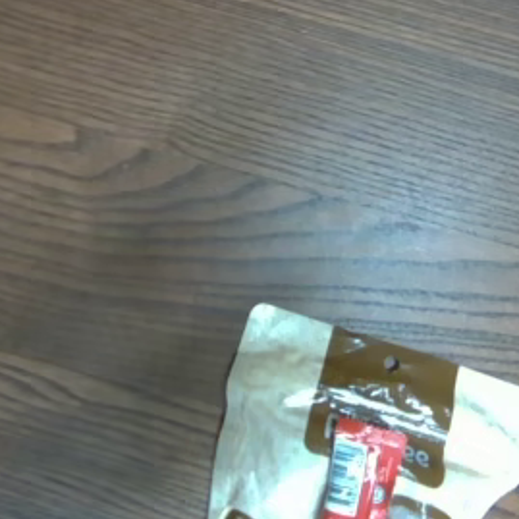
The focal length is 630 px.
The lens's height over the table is 32.9 cm.
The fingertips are 23.3 cm off the table.
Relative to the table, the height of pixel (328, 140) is 0.0 cm.
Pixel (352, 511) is 3.7 cm above the table.
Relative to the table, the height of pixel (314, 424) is 2.5 cm.
